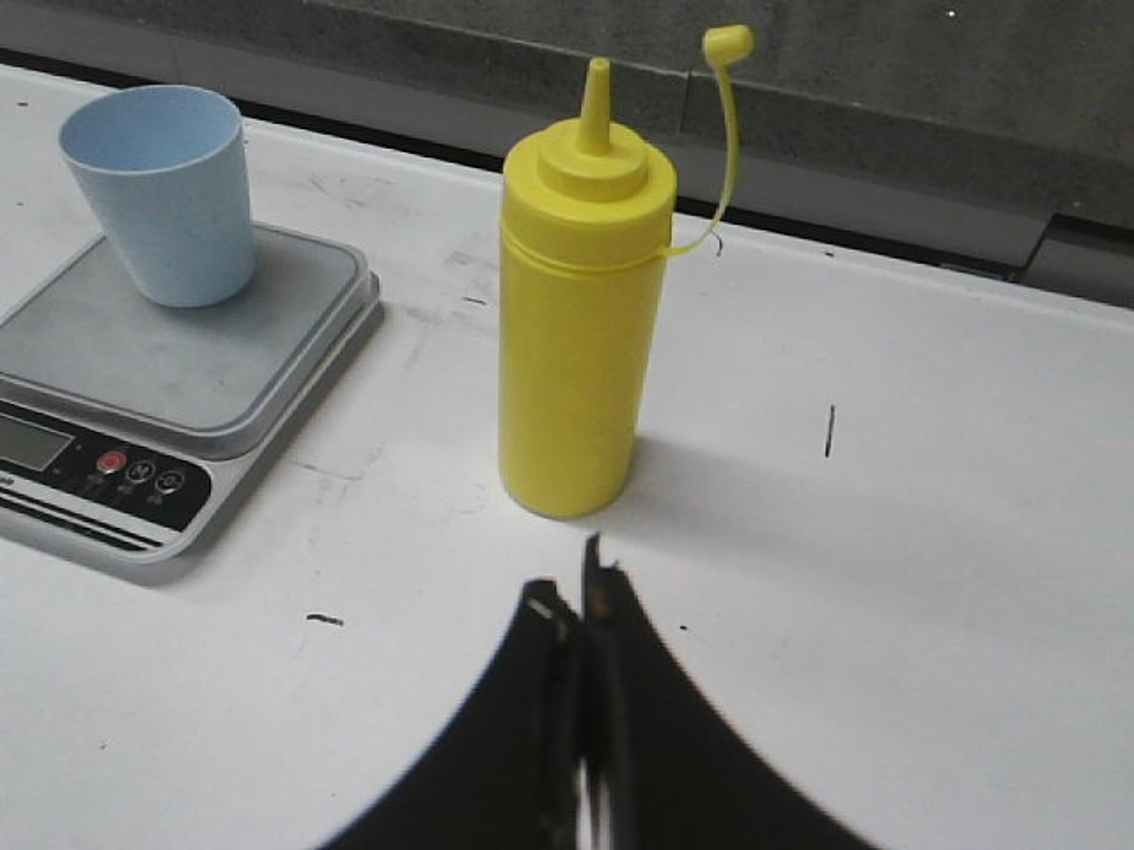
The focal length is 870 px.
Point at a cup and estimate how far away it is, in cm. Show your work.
Position in the image: (151, 151)
Opposite edges: (145, 87), (168, 306)
Size in the image = √((168 - 145)² + (306 - 87)²) = 220 px
Physical size ≈ 10.0 cm
Depth = focal length · physical size / size in the image = 870 · 10.0 / 220 = 39.5 cm
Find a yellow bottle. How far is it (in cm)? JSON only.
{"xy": [589, 186], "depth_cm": 28.7}
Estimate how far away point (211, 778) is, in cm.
31.5
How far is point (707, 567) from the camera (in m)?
0.390
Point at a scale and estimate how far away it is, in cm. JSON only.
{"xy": [147, 411], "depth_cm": 38.3}
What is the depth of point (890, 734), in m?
0.342
